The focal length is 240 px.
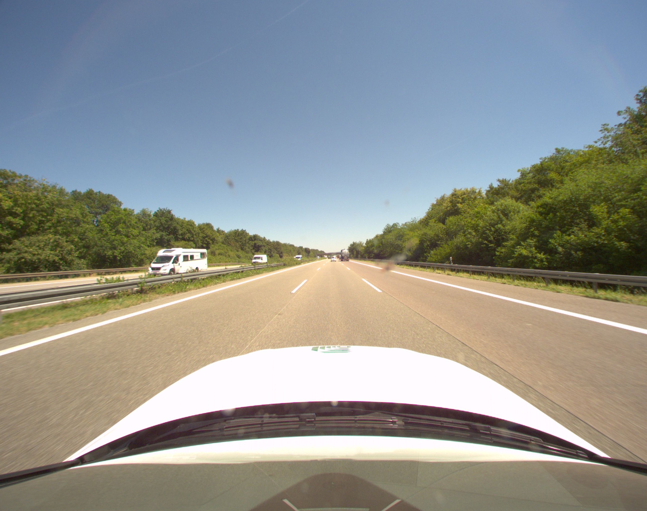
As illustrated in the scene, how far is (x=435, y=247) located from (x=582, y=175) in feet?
62.0

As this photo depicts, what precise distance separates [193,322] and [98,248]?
138ft

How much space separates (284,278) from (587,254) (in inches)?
712

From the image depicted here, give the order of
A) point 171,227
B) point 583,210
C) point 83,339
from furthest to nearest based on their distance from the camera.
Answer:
point 171,227 → point 583,210 → point 83,339

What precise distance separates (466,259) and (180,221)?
66192mm

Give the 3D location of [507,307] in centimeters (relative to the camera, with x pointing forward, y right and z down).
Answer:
(679, 504, 149)

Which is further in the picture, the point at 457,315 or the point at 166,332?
the point at 457,315

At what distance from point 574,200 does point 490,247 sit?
6678 mm

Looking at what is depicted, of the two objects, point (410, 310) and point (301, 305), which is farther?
point (301, 305)

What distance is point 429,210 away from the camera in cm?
5110

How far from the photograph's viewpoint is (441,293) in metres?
9.52

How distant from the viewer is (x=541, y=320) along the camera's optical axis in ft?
17.8

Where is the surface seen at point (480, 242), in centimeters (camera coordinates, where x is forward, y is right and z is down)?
(2365, 1487, -111)

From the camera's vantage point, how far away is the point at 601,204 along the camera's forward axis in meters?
14.7

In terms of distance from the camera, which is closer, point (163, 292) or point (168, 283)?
point (163, 292)

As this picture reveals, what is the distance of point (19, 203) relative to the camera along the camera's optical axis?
3084cm

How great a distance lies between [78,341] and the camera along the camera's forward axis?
455 centimetres

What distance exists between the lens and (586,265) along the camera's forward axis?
46.4 feet

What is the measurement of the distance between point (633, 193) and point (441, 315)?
590 inches

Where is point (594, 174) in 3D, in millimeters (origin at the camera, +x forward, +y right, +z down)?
(14696, 16190, -4779)

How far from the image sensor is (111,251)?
114 ft

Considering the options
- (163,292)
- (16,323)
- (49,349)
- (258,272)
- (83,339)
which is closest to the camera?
(49,349)

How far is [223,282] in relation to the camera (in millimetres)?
15782
